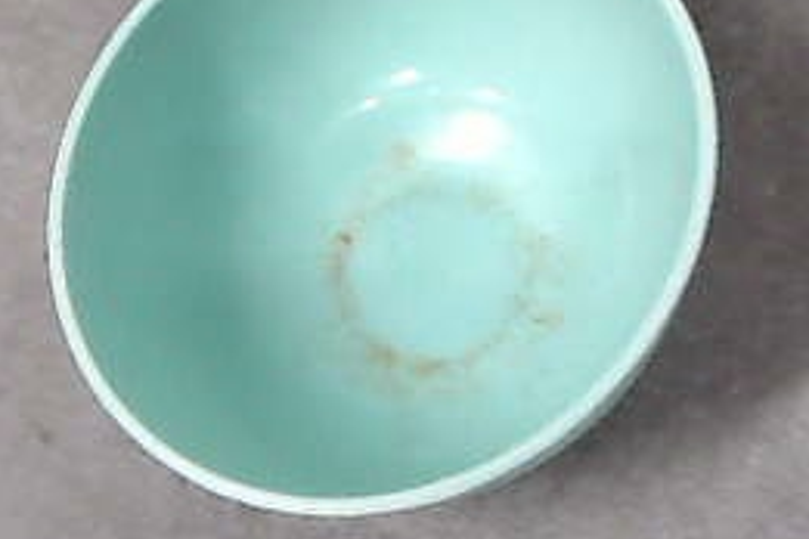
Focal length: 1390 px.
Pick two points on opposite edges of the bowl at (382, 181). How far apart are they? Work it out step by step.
Actual span ≈ 11.7 cm
Edges: (51, 190), (714, 190)
Apparent span = 714 - 51 = 663 px
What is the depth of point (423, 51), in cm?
27.9
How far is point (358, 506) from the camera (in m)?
0.217
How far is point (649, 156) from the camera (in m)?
0.242
